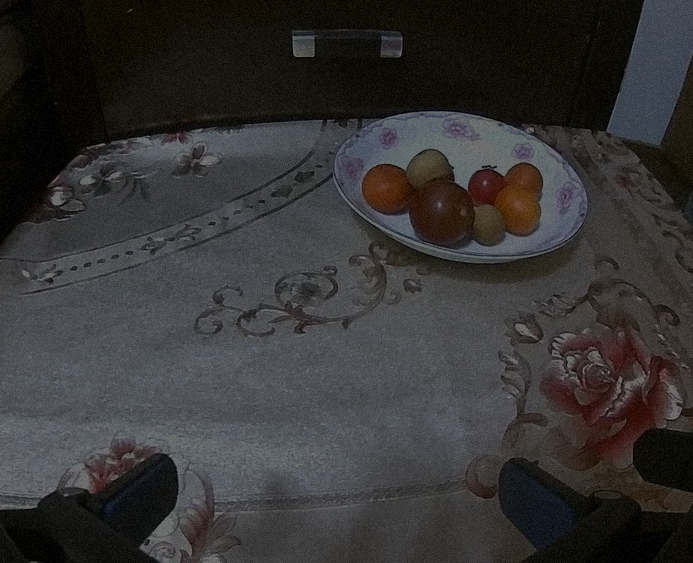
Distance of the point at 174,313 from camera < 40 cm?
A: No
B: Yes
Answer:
B
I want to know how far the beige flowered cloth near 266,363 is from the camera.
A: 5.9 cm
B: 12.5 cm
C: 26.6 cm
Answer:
C
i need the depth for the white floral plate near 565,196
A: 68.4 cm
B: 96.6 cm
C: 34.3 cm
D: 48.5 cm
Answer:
C
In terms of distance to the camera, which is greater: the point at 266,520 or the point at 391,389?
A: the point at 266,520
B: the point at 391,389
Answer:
B
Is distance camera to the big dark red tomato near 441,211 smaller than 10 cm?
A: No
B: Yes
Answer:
A
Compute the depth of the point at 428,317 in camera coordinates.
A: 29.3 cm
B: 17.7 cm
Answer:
A
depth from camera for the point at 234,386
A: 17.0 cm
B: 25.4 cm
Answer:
B
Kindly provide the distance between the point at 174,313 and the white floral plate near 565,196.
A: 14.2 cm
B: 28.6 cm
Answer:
B
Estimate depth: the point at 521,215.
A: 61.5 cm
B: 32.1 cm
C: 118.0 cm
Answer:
B
